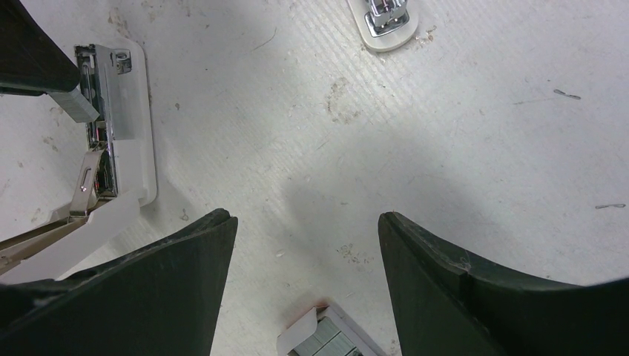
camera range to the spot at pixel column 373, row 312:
194 millimeters
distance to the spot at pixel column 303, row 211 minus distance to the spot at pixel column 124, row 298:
132 millimeters
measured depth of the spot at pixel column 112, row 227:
176 millimeters
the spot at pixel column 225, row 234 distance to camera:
136 millimeters
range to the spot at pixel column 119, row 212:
181 millimeters
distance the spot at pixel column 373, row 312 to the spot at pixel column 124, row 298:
161 millimeters
